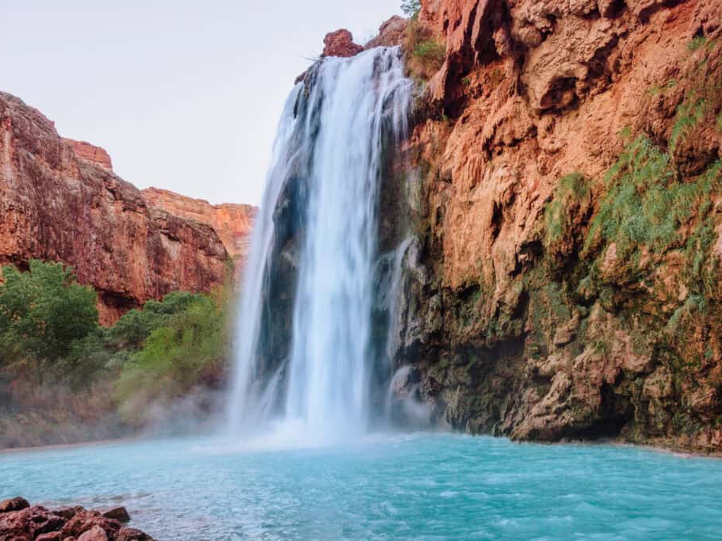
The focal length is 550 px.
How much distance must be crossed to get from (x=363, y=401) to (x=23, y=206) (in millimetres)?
24317

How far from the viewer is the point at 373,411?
608 inches

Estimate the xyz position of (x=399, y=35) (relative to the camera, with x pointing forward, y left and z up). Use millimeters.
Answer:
(25073, -1744, 10738)

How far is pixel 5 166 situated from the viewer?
1167 inches

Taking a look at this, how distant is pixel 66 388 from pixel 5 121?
654 inches

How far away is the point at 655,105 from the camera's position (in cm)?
954

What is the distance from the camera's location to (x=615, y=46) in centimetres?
1087

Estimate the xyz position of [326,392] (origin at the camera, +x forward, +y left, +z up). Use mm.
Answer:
(16047, 1008, -3551)

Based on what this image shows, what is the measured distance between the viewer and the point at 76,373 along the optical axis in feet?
77.1

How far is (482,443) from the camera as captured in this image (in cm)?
1121

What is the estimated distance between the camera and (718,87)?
8346mm

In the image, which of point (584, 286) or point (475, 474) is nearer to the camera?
point (475, 474)

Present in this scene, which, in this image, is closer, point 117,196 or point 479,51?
point 479,51

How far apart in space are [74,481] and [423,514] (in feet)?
22.8

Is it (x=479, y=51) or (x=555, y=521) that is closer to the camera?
(x=555, y=521)

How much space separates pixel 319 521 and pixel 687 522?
3.25 m

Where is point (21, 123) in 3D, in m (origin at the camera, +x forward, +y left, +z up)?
(31.85, 19.30, 8.35)

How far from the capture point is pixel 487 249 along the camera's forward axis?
1319 cm

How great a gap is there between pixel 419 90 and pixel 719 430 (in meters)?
13.1

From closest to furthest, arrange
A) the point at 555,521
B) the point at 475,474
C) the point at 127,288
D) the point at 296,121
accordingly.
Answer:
the point at 555,521 < the point at 475,474 < the point at 296,121 < the point at 127,288

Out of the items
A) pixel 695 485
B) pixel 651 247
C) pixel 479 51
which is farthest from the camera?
pixel 479 51

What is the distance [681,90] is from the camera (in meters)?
9.07

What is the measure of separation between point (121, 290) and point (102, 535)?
3671cm
